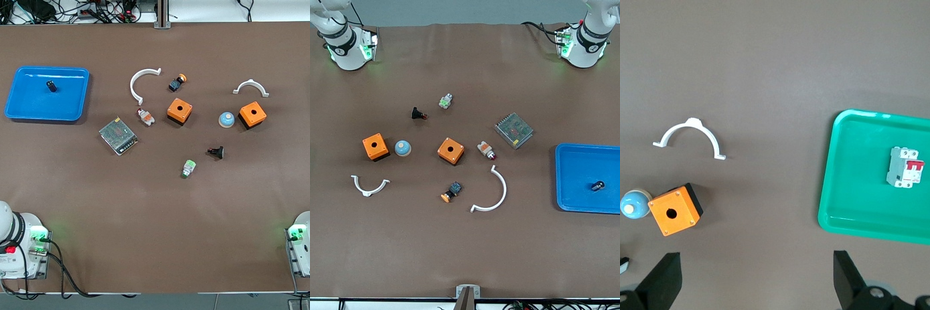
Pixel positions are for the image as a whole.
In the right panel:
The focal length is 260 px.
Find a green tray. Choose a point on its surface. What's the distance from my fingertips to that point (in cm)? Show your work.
Where the fingertips would meet: at (757, 256), depth ≈ 16.4 cm
Green tray: at (839, 201), depth ≈ 56.9 cm
Ahead = object depth − fingertip depth = 56.9 − 16.4 = 40.5 cm
Right of the fingertips ≈ 15.3 cm
Down from the fingertips ≈ 2.7 cm
Distance = √(ahead² + right² + down²) = √(40.5² + 15.3² + 2.7²) = 43.4 cm
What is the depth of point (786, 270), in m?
0.60
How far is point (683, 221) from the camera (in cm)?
51.5
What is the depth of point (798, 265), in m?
0.60
